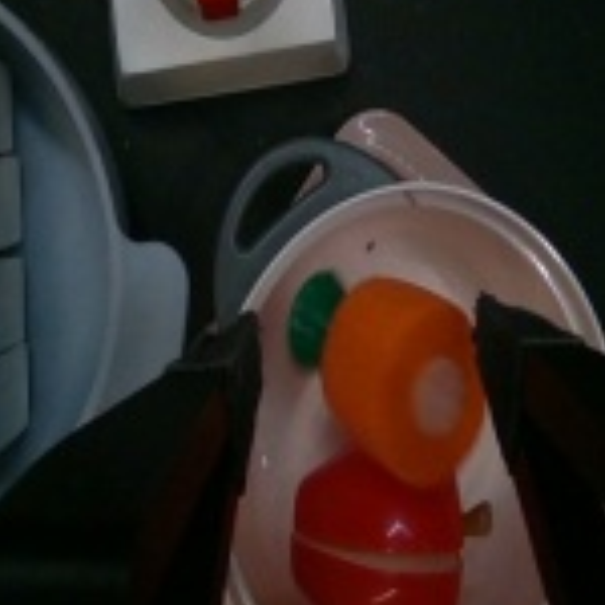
In this photo, of the spot at pixel (114, 223) and the grey-blue bowl seen at (70, 280), the one closer to the camera is the spot at pixel (114, 223).
For the spot at pixel (586, 147) versus the spot at pixel (147, 256), the deeper object is the spot at pixel (586, 147).
The actual distance between the grey-blue bowl seen at (70, 280) and the spot at pixel (586, 147) is close to 19.3 centimeters.
The camera is separated from the spot at pixel (70, 171) by 22.2 centimeters.
For the spot at pixel (106, 74) versus the spot at pixel (62, 90), closer to the camera is the spot at pixel (62, 90).
As far as I can tell, the spot at pixel (58, 171) is 22.3 centimeters from the camera.
